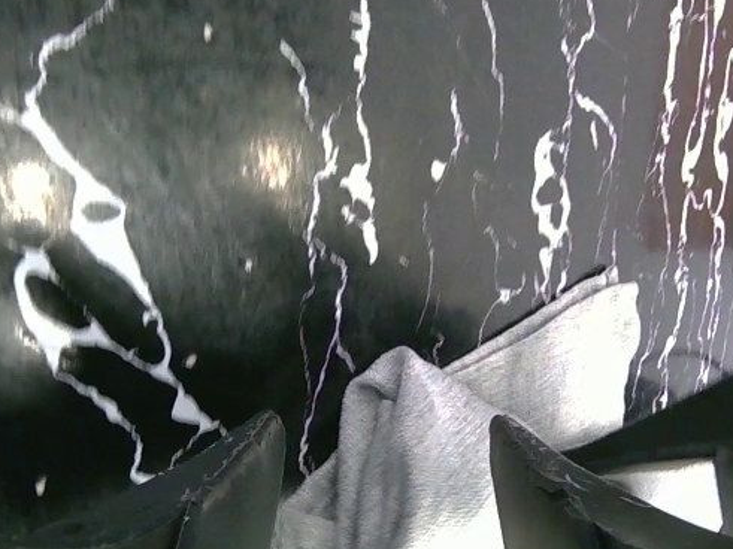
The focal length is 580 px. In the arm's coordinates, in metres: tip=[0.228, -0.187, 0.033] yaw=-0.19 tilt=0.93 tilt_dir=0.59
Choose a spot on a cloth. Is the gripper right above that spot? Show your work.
Cloth: pixel (397, 512)
Where the gripper would land: (329, 402)
Error right in the image ≈ 0.003 m
Error up in the image ≈ -0.025 m
Image right, in the arm's axes = (cos(yaw), sin(yaw)) = (cos(-0.19), sin(-0.19)) = (0.982, -0.189)
Image up, in the arm's axes = (-sin(yaw), cos(yaw)) = (0.189, 0.982)
Move = error right × image right + error up × image up = 0.003 × (0.982, -0.189) + (-0.025) × (0.189, 0.982) = (-0.002, -0.025) m
Target = tip + move = (0.228, -0.187) + (-0.002, -0.025) = (0.226, -0.212) m
Distance to move = √((-0.002)² + (-0.025)²) = 0.025 m
Lined up (within 0.02 m)? 0.025 ≥ 0.02, so no
